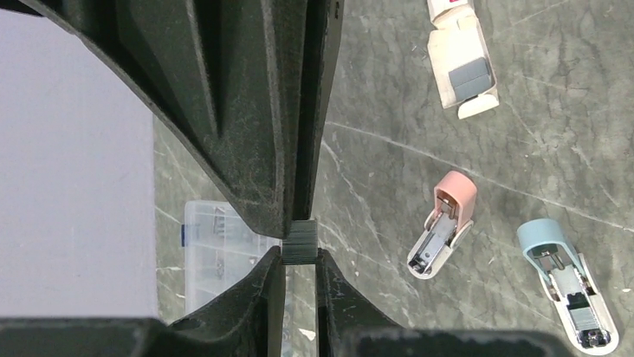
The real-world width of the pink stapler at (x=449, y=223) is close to 3 centimeters.
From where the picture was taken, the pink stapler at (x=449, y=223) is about 28 centimeters away.
